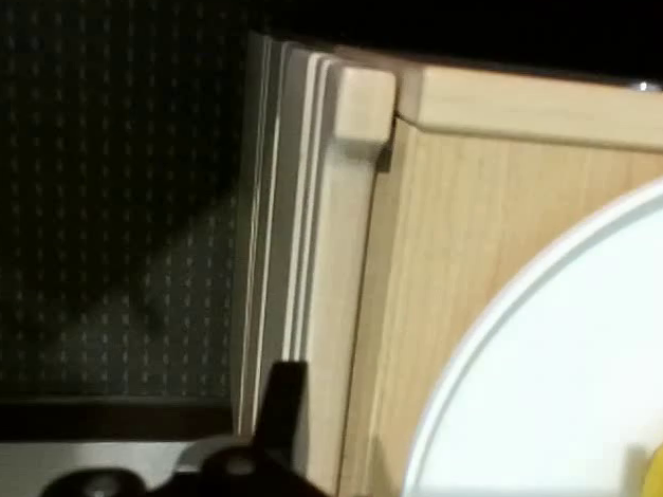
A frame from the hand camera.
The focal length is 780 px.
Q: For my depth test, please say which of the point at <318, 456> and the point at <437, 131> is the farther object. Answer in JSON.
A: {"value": "point at <318, 456>"}
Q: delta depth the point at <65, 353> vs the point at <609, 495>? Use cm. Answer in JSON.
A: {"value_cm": 73.3}
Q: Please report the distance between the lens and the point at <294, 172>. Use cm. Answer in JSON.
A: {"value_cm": 36.9}
